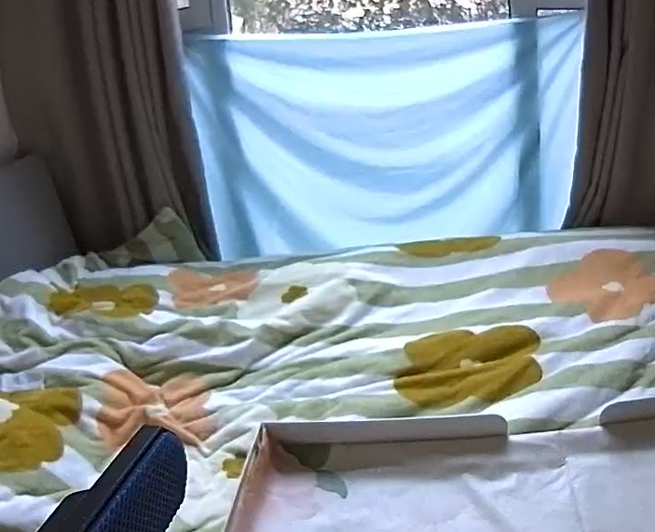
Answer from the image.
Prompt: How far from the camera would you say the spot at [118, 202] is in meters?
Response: 1.71m

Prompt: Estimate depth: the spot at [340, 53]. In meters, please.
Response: 1.59m

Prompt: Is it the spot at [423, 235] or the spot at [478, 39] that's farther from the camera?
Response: The spot at [423, 235]

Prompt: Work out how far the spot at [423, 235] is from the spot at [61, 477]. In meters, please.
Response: 1.27m

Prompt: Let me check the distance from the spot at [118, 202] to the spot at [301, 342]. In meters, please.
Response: 0.89m

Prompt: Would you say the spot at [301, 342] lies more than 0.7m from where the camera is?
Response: Yes

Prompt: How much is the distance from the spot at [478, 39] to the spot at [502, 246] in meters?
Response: 0.62m

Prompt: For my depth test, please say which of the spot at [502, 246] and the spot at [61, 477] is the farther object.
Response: The spot at [502, 246]

